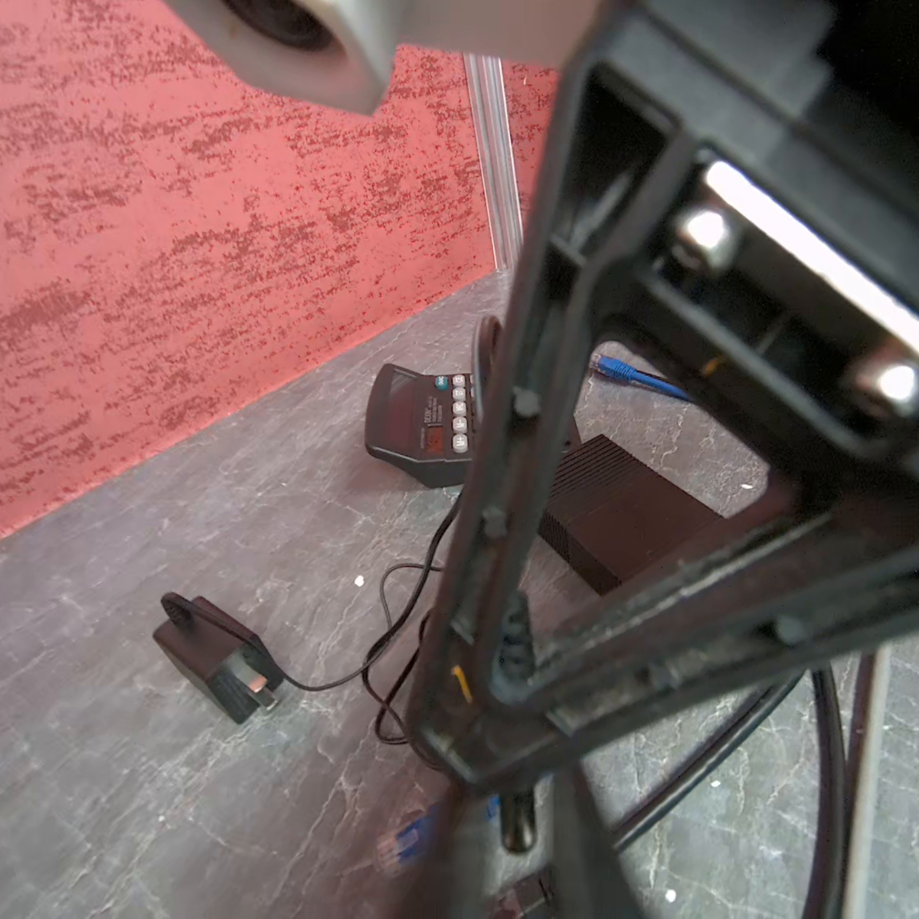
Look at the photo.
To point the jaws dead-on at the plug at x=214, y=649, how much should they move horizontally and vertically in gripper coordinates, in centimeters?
It's 13.3 centimeters left and 8.7 centimeters down.

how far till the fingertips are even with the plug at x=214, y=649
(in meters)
About 0.110 meters, forward only.

